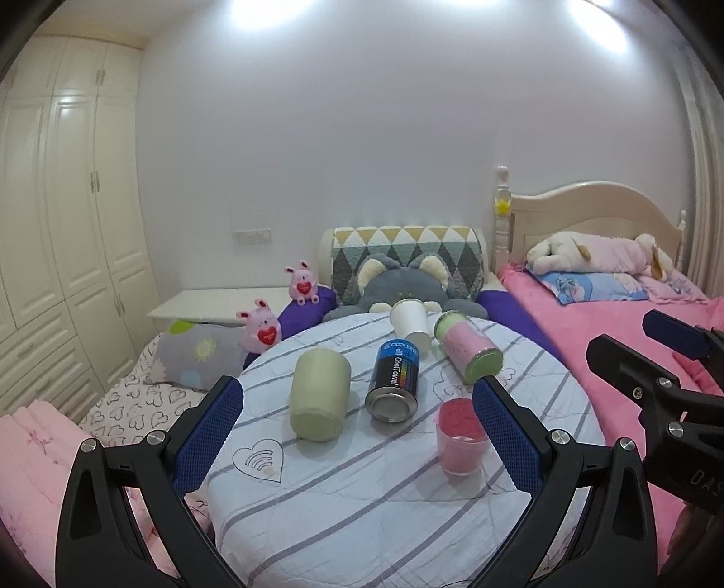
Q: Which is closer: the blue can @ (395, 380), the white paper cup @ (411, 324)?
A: Should be the blue can.
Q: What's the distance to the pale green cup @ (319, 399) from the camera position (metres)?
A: Approximately 0.298 m.
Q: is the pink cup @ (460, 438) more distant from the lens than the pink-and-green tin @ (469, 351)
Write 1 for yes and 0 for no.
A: 0
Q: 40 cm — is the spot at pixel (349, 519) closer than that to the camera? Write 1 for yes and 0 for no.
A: 1
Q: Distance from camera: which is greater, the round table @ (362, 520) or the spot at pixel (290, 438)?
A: The more distant is the spot at pixel (290, 438).
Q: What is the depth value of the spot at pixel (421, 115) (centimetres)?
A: It's about 105.2 cm away.
